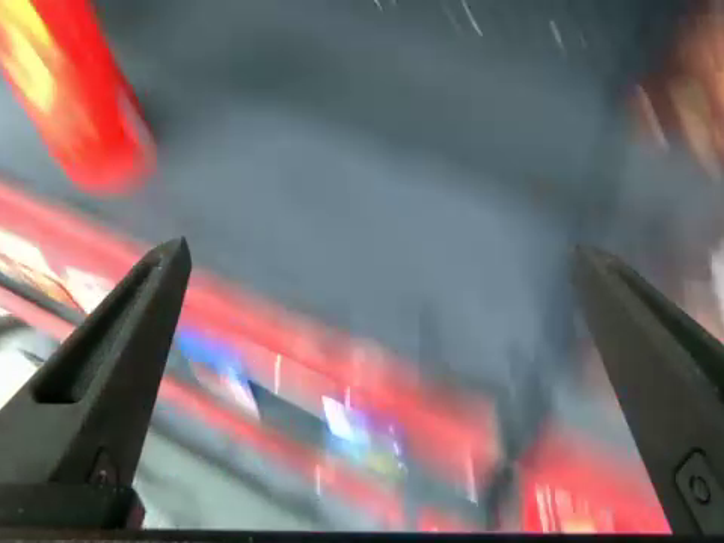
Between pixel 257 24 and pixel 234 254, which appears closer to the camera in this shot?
pixel 234 254

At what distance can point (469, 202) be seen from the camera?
349mm

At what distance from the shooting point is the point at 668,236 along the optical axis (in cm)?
34.5

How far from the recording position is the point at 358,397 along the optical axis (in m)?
0.284

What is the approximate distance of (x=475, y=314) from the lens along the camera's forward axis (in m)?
0.304

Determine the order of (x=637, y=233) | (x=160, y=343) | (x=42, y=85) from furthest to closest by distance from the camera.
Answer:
(x=637, y=233) → (x=42, y=85) → (x=160, y=343)

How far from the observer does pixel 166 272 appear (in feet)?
0.348

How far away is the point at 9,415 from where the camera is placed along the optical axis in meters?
0.071

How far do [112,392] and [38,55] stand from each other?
0.262 meters

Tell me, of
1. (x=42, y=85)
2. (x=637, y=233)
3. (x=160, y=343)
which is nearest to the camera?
(x=160, y=343)

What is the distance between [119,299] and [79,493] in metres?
0.042

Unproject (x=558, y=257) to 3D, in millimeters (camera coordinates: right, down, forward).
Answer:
(130, -10, 330)

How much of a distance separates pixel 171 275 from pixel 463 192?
0.908 ft

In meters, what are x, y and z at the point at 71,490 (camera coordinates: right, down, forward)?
(-0.037, 0.028, 0.062)

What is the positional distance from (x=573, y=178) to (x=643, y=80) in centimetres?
11.4

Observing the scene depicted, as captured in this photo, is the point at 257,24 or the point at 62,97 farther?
the point at 257,24

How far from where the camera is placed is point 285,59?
41.1cm

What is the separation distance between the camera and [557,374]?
0.288 metres

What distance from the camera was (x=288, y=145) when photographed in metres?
0.364

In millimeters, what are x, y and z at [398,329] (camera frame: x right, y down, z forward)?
(21, 34, 296)

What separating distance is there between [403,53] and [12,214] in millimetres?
330

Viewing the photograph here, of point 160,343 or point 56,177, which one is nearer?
point 160,343

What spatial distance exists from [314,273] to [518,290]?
0.424ft
